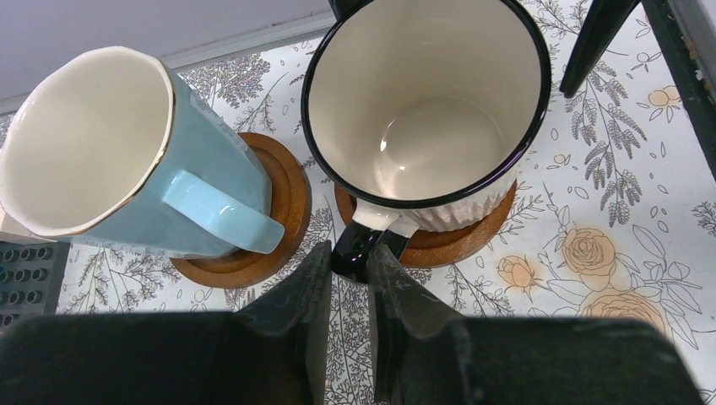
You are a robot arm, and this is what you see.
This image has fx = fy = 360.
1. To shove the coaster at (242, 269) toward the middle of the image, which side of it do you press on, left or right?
left
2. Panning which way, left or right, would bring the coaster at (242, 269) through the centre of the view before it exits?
left
